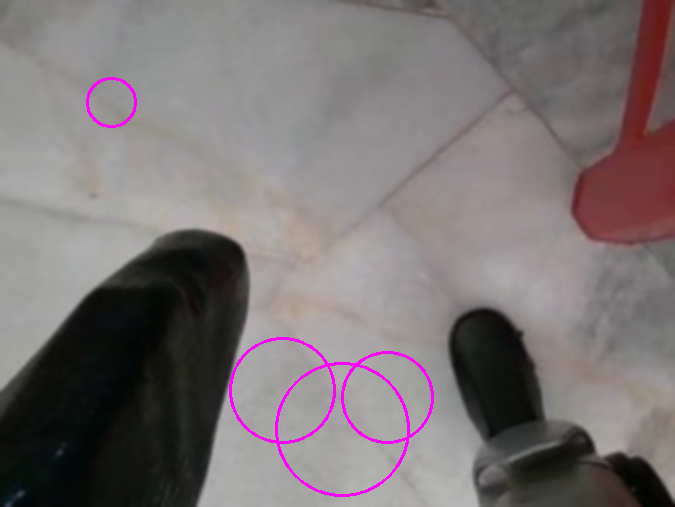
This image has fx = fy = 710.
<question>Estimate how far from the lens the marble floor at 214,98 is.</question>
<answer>27.1 inches</answer>
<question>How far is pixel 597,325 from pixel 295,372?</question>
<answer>11.2 inches</answer>
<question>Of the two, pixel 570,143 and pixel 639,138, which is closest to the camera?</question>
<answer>pixel 639,138</answer>
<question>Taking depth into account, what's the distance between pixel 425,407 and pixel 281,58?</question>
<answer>14.0 inches</answer>
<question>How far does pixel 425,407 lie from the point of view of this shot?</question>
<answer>26.1 inches</answer>
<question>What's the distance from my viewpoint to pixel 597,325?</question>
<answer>25.1 inches</answer>
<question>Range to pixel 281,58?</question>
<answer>26.7 inches</answer>
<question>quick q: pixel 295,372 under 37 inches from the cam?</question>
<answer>yes</answer>
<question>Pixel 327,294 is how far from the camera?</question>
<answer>26.6 inches</answer>
